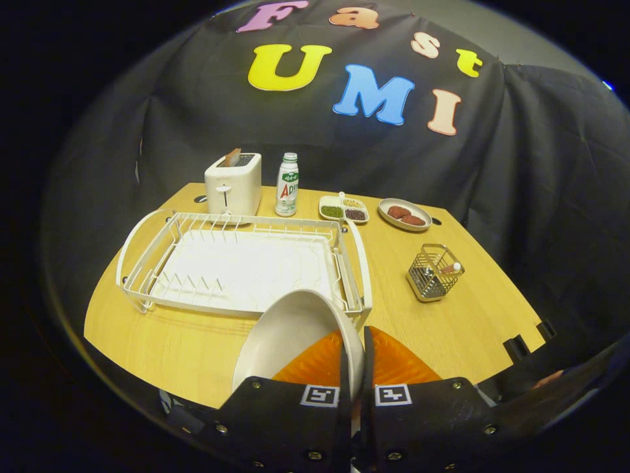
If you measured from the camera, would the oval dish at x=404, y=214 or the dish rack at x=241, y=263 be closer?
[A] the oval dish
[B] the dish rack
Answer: B
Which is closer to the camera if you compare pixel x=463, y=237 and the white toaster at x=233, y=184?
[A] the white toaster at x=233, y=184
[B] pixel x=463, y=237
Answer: A
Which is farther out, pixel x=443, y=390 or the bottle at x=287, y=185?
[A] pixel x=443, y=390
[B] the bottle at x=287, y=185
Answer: B
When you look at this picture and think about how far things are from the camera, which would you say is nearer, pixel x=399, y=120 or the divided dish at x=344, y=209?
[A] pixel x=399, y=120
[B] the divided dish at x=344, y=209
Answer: B
